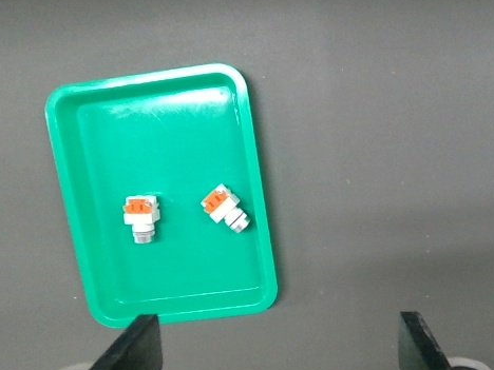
Operator: If the gripper moves 30 inches in the direction it points, is it still short of the green tray at pixel <167, 134>, or not?
[a] No
[b] Yes
Robot: a
Operator: How far sideways must you move the gripper to be aligned with the green tray at pixel <167, 134>?
[a] 7.0 inches left
[b] 7.0 inches right
Robot: a
Operator: wrist view, how much up or down to line the jaws with the green tray at pixel <167, 134>?
[a] 3.8 inches up
[b] 3.8 inches down
Robot: a
